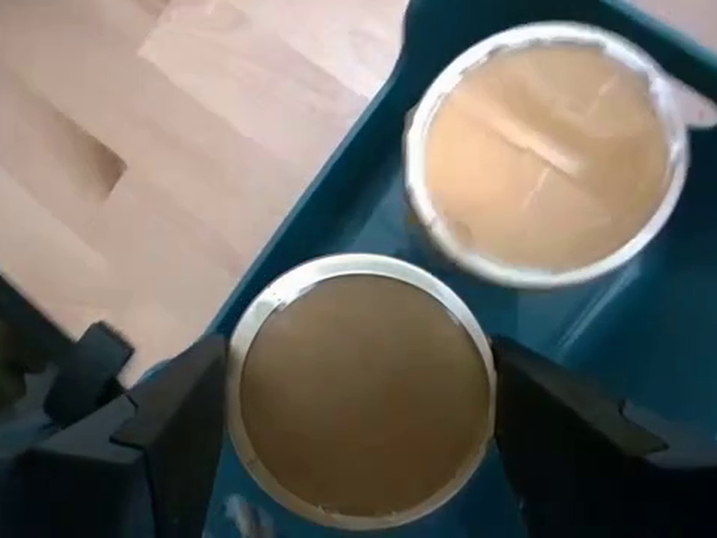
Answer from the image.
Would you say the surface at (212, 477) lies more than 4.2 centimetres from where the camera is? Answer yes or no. Yes.
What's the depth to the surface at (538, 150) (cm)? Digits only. 11.2
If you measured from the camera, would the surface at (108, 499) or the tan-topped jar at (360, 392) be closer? surface at (108, 499)
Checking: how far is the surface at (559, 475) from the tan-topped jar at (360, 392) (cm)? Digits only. 3.8
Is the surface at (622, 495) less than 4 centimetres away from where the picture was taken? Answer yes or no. No.
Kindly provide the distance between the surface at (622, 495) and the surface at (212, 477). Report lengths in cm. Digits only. 6.5
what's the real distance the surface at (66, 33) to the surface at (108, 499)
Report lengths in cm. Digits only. 27.7
